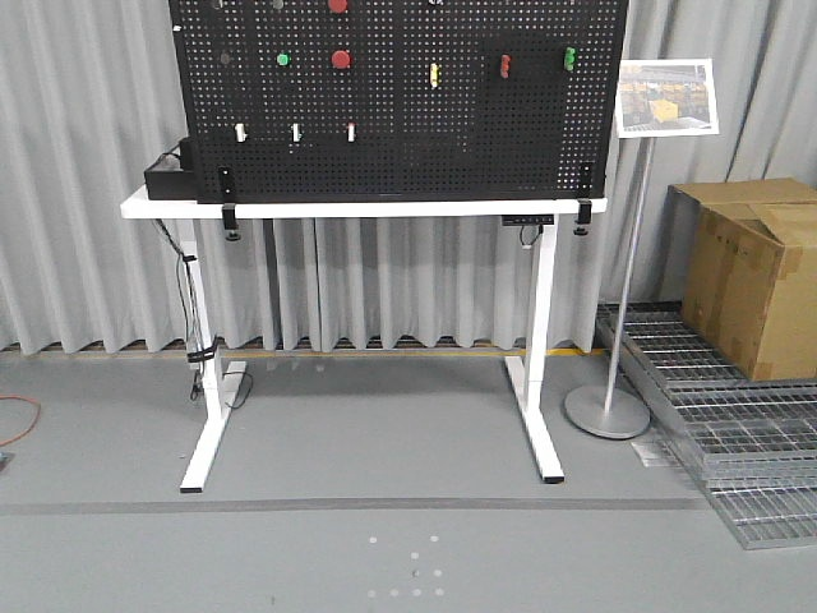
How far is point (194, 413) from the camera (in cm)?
218.3
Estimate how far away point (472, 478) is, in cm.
188.4
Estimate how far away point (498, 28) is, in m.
1.38
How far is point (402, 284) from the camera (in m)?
2.46
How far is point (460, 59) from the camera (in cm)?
140.5
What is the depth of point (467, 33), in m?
1.37
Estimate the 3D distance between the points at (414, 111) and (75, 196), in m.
1.48
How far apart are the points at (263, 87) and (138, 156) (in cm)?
103.5
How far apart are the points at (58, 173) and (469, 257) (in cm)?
151.4
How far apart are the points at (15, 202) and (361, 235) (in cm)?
125.1
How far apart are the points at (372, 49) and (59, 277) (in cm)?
163.4
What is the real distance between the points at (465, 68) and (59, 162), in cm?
160.8
